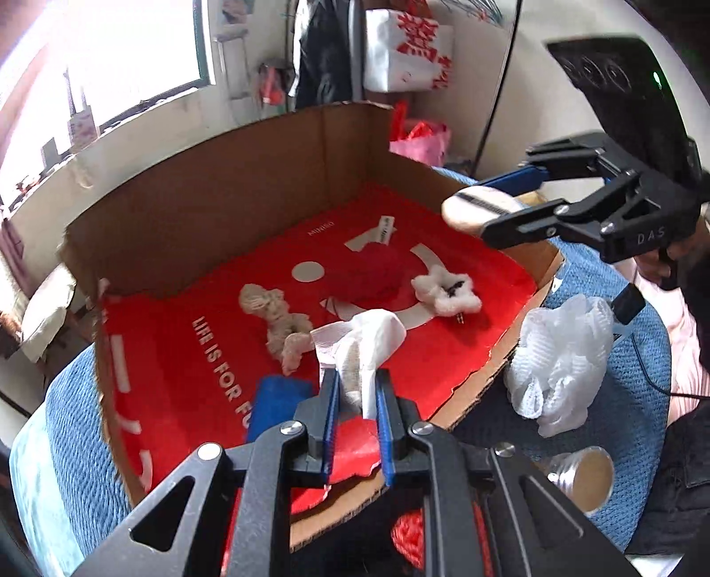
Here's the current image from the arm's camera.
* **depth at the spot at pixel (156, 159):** 104.6 centimeters
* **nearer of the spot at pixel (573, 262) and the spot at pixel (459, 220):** the spot at pixel (459, 220)
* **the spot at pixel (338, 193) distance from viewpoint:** 32.2 centimeters
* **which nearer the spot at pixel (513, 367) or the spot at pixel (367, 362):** the spot at pixel (367, 362)
